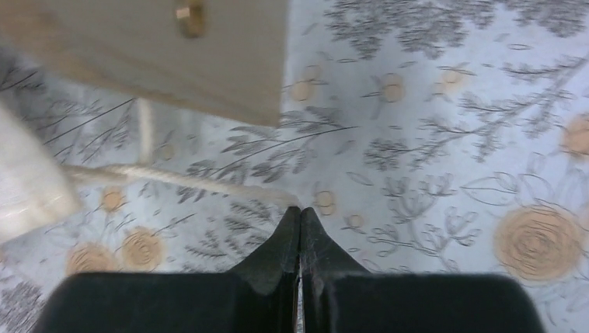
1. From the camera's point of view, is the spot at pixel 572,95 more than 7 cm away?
yes
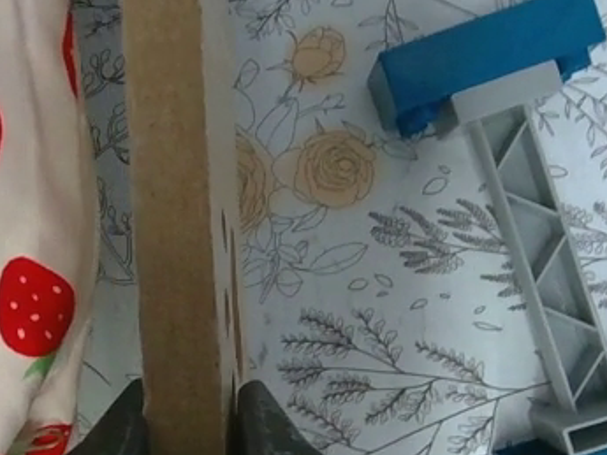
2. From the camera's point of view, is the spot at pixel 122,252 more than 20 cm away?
yes
